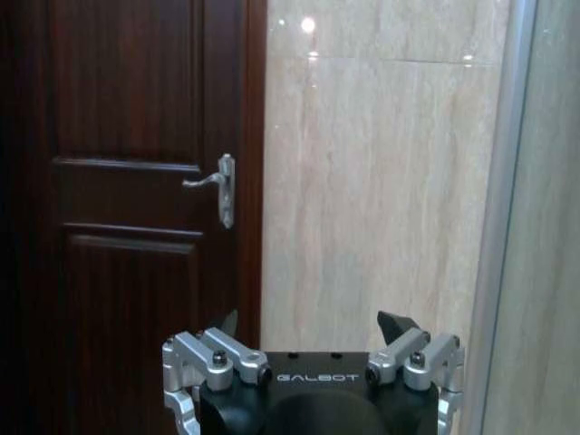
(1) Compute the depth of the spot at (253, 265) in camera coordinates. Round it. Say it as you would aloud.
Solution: Sixty-eight centimetres
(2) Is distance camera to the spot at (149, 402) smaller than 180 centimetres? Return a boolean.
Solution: True
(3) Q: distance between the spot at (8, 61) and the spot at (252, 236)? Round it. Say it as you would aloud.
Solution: Seventy-six centimetres
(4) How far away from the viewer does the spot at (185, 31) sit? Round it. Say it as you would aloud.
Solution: Seventy-four centimetres
